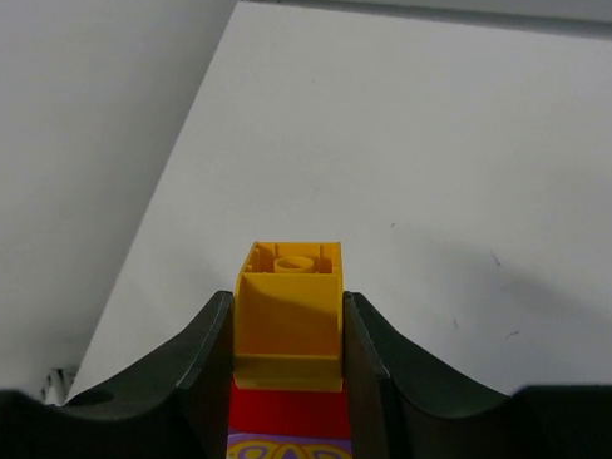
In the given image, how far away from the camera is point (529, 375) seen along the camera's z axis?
0.295 m

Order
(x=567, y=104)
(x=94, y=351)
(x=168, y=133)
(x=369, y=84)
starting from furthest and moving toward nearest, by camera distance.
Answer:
(x=168, y=133) > (x=94, y=351) > (x=369, y=84) > (x=567, y=104)

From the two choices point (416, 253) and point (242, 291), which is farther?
point (416, 253)

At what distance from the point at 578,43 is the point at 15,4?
0.657m

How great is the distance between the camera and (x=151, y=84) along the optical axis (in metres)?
0.761

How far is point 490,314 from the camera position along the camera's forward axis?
322 millimetres

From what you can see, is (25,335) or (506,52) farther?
(25,335)

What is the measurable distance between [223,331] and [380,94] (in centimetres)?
37.3

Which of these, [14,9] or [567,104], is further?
[14,9]

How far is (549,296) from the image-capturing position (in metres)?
0.299

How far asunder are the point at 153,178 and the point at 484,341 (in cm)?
64.9

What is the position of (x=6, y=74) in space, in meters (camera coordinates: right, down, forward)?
(-0.405, -0.209, 0.654)

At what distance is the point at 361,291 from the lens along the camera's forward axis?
0.403 metres

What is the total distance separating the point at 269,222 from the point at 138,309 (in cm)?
28.4

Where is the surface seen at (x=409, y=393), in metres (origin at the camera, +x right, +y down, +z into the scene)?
(0.016, 0.025, 0.075)

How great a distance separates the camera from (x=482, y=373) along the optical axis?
31.6 cm

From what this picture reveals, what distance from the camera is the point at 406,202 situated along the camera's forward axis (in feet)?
1.297

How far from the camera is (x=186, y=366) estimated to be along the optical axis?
0.289 feet

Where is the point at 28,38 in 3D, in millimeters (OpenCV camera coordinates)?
(-374, -257, 651)

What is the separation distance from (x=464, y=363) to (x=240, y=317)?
232mm

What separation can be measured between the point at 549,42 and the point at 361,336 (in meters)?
0.320

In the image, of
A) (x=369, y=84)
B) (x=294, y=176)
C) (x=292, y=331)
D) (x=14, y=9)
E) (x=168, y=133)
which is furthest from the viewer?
(x=168, y=133)

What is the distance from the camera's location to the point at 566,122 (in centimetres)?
31.9
